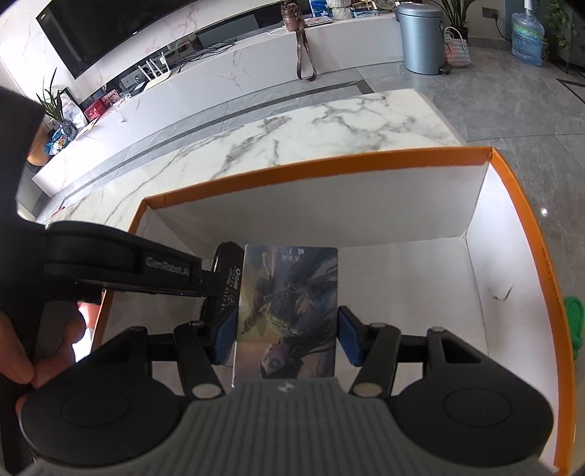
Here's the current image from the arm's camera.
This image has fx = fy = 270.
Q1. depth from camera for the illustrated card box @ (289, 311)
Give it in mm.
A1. 132 mm.

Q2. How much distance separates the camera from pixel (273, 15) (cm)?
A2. 130 cm.

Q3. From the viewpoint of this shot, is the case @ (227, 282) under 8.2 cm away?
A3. No.

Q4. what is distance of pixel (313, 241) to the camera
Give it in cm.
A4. 26 cm.

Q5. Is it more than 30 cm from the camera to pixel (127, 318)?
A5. No.

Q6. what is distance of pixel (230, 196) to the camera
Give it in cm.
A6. 22 cm.

